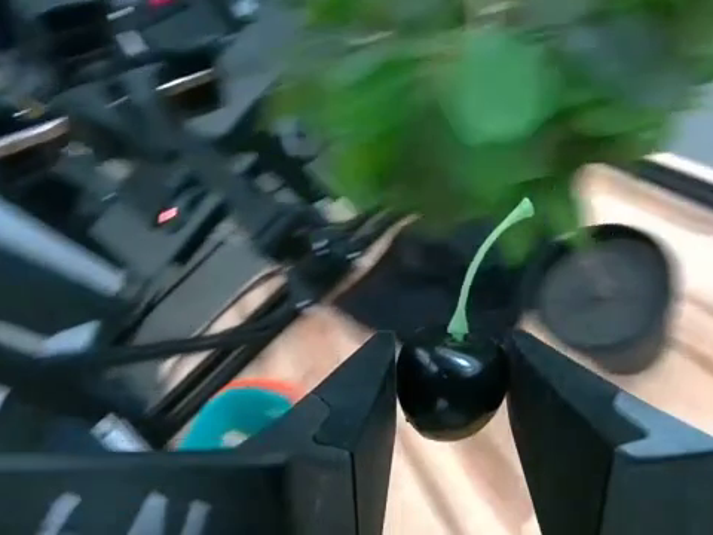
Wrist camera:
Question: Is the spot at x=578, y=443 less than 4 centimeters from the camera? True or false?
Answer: False.

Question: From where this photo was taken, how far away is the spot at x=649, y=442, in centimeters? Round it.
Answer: Looks like 5 centimeters.

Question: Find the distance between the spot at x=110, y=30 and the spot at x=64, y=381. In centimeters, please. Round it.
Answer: My estimate is 49 centimeters.

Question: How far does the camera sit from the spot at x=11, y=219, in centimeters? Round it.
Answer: Its depth is about 323 centimeters.

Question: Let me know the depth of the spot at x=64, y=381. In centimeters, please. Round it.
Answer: About 68 centimeters from the camera.

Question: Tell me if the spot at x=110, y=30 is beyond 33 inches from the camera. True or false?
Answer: False.

